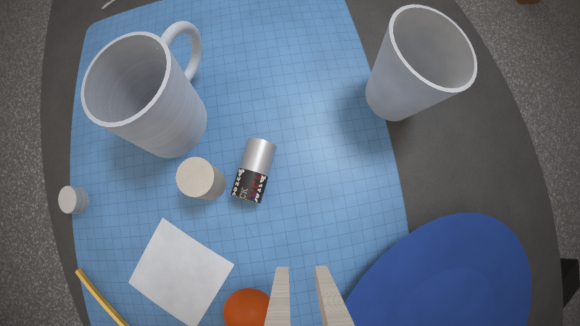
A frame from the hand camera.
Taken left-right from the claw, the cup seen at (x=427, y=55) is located 12 cm right.
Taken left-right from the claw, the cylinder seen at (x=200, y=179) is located 7 cm left.
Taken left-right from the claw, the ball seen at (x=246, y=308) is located 4 cm left.
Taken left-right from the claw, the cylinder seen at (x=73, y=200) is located 21 cm left.
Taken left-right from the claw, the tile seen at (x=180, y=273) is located 10 cm left.
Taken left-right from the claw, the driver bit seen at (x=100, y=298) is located 19 cm left.
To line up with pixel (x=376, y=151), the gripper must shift right.
